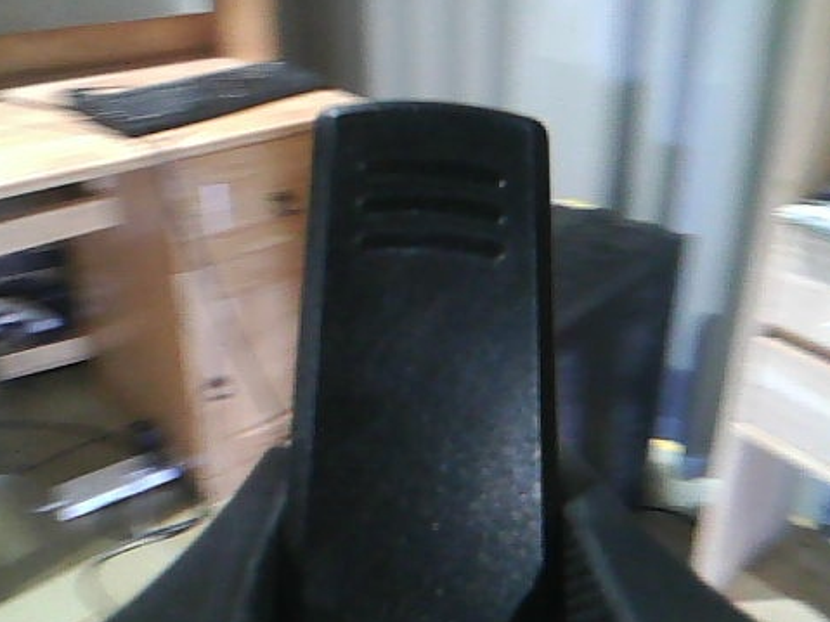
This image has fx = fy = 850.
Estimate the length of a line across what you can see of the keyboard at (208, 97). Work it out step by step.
Actual size ~ 42.8 cm
Opposite edges: (85, 115), (323, 81)
Apparent size = sqrt((323 - 85)**2 + (115 - 81)**2) = 240 px
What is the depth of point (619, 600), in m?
0.076
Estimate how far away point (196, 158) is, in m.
1.342
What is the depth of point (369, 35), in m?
2.024
